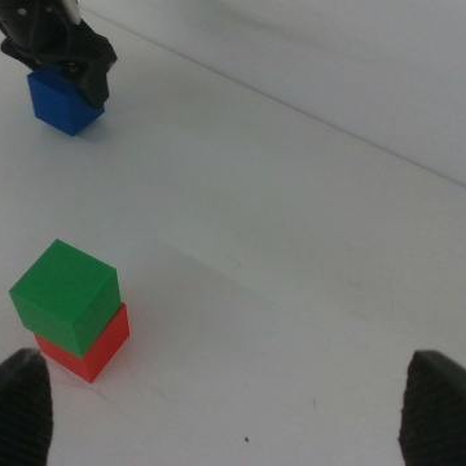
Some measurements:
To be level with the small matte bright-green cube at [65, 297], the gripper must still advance 246 mm.
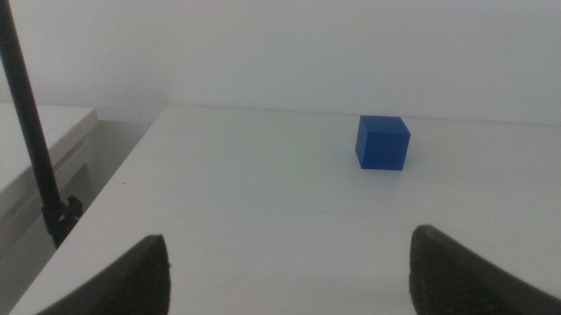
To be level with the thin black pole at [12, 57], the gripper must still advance 294 mm.
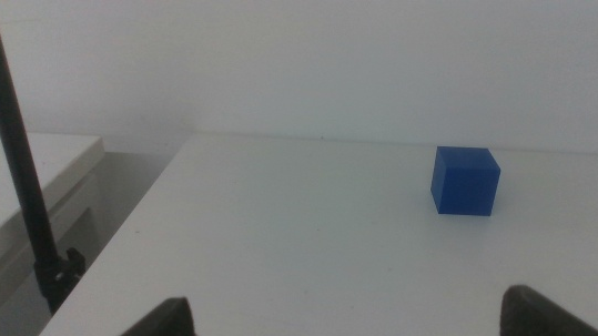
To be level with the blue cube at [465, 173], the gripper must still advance 338 mm.
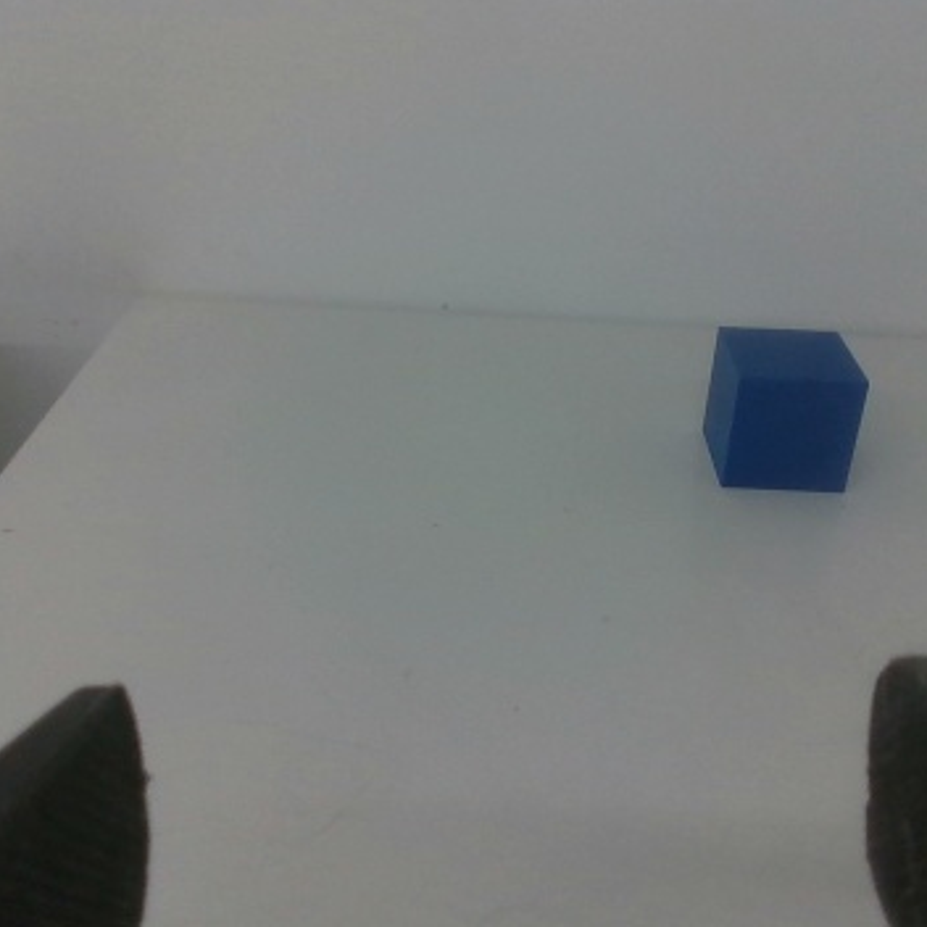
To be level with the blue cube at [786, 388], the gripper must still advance 338 mm.
